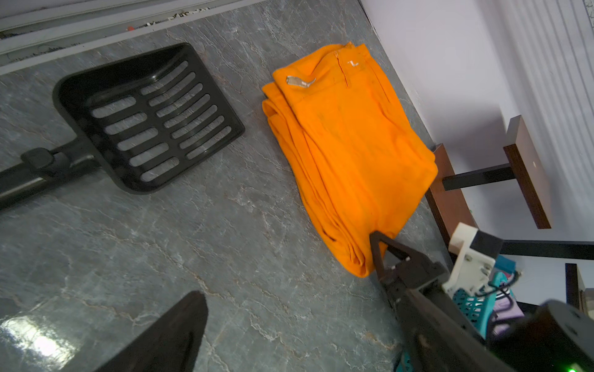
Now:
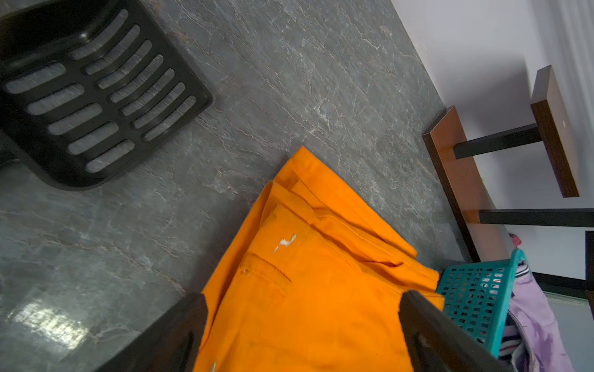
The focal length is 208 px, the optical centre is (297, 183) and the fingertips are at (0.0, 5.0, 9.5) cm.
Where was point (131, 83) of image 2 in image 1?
[181, 114]
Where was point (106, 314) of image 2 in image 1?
[143, 301]
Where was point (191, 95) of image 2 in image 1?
[228, 126]
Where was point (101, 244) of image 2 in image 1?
[146, 240]
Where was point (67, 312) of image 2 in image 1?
[115, 296]
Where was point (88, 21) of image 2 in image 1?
[159, 68]
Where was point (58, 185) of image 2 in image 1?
[126, 188]
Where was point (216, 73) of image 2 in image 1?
[244, 108]
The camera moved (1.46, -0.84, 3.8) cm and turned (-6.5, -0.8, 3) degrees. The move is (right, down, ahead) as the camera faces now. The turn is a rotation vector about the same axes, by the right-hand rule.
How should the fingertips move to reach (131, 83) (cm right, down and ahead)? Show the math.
Same point in image 1: (181, 114)
Lens distortion: small
Without the rotation = (181, 114) rotated by (6.5, 0.8, -3) degrees = (176, 94)
Parallax in x = 176 - 131 = 45 px
Pixels from centre = 176 - 297 = -121 px
Depth = (focal length * move right - pixels from centre * move ahead) / parallax = (208 * 1.46 - (-121) * 3.8) / 45 = (303.68 - (-459.8)) / 45 = 763.48 / 45 = 17.0 cm
Right of the camera ~ -13.6 cm
Down from the camera ~ -7.6 cm
From the fingertips = (right, down, depth) - fingertips = (-13.6, -7.6, 17.0) - (0.0, 5.0, 9.5) = (-13.6, -12.6, 7.5) cm
Between the fingers? no
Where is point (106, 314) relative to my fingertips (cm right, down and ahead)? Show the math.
Same point in image 1: (143, 301)
Lens distortion: small
Without the rotation = (143, 301) rotated by (6.5, 0.8, -3) degrees = (161, 278)
Parallax in x = 161 - 106 = 55 px
Pixels from centre = 161 - 297 = -136 px
Depth = (focal length * move right - pixels from centre * move ahead) / parallax = (208 * 1.46 - (-136) * 3.8) / 55 = (303.68 - (-516.8)) / 55 = 820.48 / 55 = 14.9 cm
Right of the camera ~ -13.8 cm
Down from the camera ~ 8.8 cm
From the fingertips = (right, down, depth) - fingertips = (-13.8, 8.8, 14.9) - (0.0, 5.0, 9.5) = (-13.8, 3.8, 5.4) cm
Between the fingers? no
